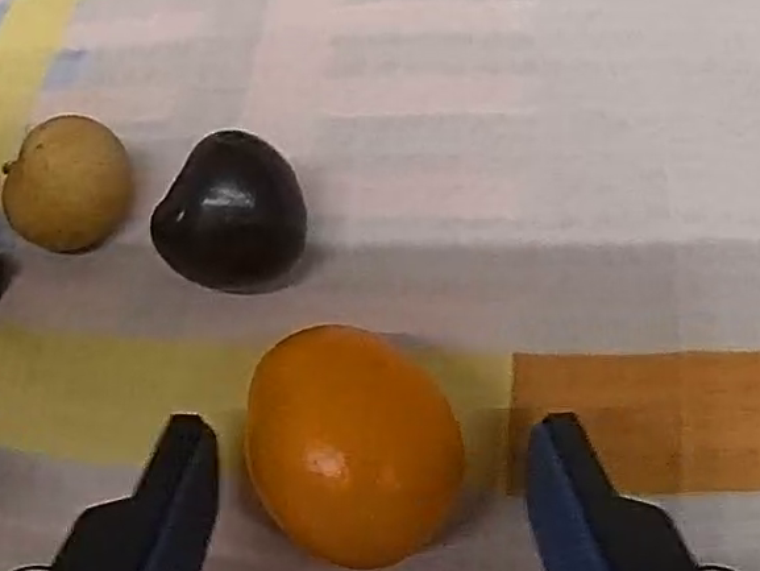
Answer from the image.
Q1. Turn this picture upside down. Is the dark round fruit seen at (231,220) then on the left or right of the brown fruit seen at (70,180)?
A1. left

Q2. Seen by the camera, which item is not farther left, the brown fruit seen at (70,180) or the dark round fruit seen at (231,220)?
A2. the dark round fruit

